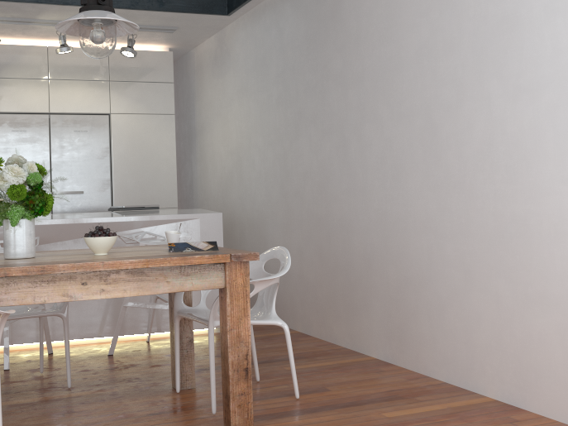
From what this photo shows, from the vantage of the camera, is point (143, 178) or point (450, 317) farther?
point (143, 178)

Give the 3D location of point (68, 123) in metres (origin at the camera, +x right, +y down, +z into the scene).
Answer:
(-2.00, -0.83, 6.66)

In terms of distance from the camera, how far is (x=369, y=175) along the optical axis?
4368 mm

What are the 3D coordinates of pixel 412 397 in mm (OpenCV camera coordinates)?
(601, 863, 3522)

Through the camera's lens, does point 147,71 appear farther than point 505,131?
Yes

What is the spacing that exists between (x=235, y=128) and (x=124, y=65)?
1.40 metres

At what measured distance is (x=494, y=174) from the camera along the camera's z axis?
11.1 feet

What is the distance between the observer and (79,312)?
4.91 metres

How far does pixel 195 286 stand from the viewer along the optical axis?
296 centimetres

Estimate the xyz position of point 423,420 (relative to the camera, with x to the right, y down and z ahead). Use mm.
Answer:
(583, 869, 3159)

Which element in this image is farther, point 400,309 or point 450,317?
point 400,309

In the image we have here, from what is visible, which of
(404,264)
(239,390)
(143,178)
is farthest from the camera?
(143,178)

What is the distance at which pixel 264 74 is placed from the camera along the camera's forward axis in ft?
18.7

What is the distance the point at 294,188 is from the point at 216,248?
2124 mm

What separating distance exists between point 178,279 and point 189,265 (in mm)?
71

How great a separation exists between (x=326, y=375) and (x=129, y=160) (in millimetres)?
3648

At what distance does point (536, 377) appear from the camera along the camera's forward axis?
322 cm

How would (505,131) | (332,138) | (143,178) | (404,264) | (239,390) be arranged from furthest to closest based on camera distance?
(143,178) → (332,138) → (404,264) → (505,131) → (239,390)

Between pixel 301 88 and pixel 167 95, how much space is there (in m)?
2.31

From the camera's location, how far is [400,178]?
13.4ft

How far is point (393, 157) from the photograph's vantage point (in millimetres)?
4132

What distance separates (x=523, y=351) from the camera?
10.8 feet

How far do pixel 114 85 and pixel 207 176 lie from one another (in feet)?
4.06
